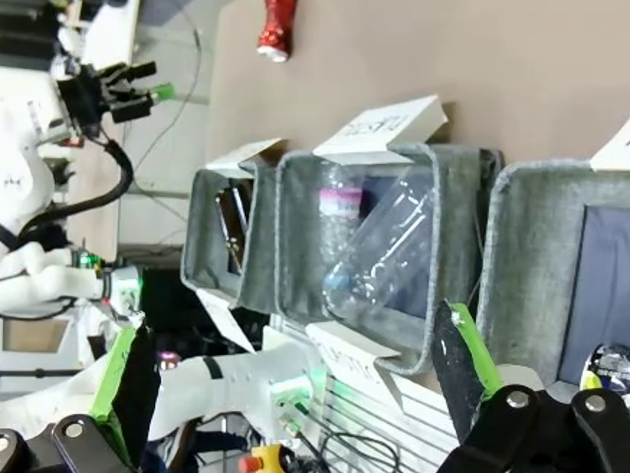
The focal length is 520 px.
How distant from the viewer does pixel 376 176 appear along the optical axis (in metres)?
0.613

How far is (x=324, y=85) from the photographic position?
0.777 meters

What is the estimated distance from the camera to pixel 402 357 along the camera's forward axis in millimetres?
541

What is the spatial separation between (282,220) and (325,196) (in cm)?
6.3

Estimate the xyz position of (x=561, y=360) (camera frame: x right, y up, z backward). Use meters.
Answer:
(0.223, -0.112, -0.430)

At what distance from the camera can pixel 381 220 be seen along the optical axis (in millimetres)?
613

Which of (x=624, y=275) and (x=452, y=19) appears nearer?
(x=624, y=275)

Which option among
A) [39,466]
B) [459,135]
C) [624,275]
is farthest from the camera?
[459,135]

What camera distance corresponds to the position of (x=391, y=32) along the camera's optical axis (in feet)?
2.166

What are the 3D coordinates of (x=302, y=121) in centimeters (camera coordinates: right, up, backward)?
(-1.8, 18.2, -82.0)

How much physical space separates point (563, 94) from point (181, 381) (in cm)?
66.9

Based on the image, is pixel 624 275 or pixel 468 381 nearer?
pixel 468 381

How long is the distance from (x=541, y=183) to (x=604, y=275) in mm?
96

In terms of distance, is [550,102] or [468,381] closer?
[468,381]

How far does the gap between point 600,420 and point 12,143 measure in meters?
0.776

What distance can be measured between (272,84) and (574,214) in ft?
2.088

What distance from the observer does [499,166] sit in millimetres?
498

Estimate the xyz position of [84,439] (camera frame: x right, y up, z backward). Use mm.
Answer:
(-46, -43, -96)

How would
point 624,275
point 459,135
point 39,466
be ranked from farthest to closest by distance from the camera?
point 459,135 → point 624,275 → point 39,466

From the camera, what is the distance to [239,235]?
842 mm

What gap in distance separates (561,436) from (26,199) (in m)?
0.759

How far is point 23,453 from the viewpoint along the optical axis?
92 mm

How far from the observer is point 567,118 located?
43.6 cm
